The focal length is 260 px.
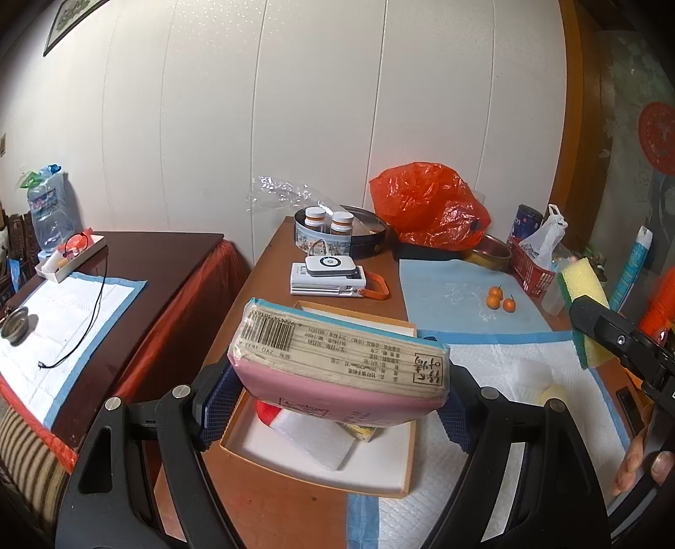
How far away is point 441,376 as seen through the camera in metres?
0.080

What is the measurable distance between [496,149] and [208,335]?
113.1 cm

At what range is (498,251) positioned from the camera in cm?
68.9

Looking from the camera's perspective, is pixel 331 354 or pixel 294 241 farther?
pixel 294 241

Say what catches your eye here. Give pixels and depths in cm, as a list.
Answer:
- red basket [529,270]: 57.7 cm
- red plastic bag [426,207]: 60.2 cm
- open orange-rimmed box [312,473]: 22.7 cm
- pink tissue pack [337,359]: 7.8 cm

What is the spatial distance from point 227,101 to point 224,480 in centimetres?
95.4

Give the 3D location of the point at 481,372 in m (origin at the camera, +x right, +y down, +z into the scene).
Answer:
(0.249, 0.163, 0.367)

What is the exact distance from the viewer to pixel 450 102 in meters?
0.640

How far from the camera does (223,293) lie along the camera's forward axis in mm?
817

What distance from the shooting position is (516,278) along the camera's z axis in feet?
2.148

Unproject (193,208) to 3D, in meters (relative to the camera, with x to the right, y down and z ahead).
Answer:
(-0.536, -0.258, 0.863)

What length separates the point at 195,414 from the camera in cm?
6.5

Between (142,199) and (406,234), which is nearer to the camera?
(406,234)

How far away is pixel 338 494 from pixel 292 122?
88.9 centimetres

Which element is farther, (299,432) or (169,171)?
(169,171)

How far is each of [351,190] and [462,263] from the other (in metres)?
0.423

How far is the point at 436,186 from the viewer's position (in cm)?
58.1

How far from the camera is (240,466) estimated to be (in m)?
0.221
